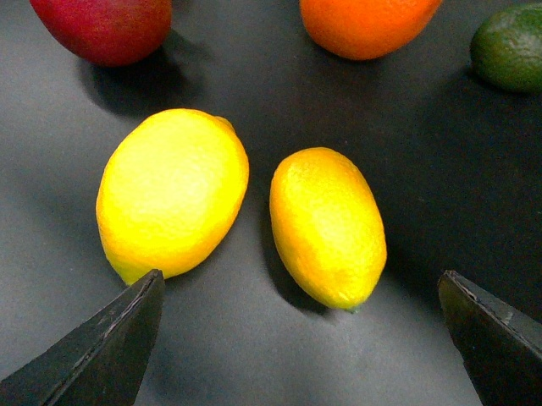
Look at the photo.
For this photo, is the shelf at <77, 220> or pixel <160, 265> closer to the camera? pixel <160, 265>
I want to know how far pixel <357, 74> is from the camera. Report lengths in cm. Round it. 25 centimeters
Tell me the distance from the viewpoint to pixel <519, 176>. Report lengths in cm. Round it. 22 centimeters
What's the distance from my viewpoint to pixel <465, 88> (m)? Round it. 0.25 meters
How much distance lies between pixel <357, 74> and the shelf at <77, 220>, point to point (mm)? 209 millimeters
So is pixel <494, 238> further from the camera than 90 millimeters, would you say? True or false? true
